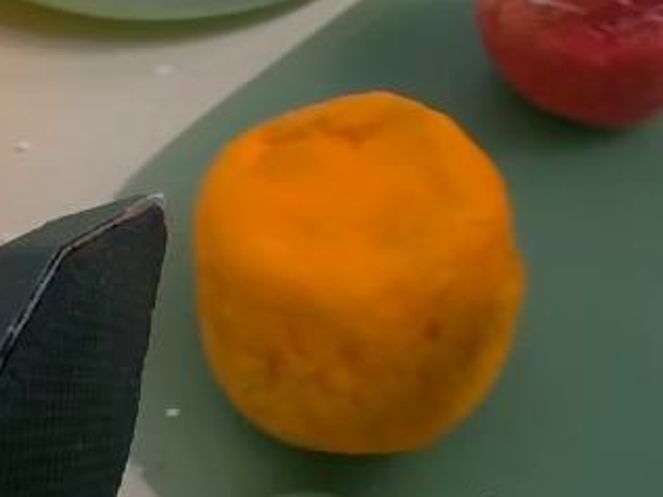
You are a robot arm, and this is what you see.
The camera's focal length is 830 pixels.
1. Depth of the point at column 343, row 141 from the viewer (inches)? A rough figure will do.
6 in
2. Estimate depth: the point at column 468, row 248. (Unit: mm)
143 mm
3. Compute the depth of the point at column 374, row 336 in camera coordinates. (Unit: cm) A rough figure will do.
14 cm
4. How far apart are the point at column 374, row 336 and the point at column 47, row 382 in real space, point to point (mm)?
74 mm
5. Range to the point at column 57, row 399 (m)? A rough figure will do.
0.07 m
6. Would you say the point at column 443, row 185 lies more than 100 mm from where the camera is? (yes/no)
yes
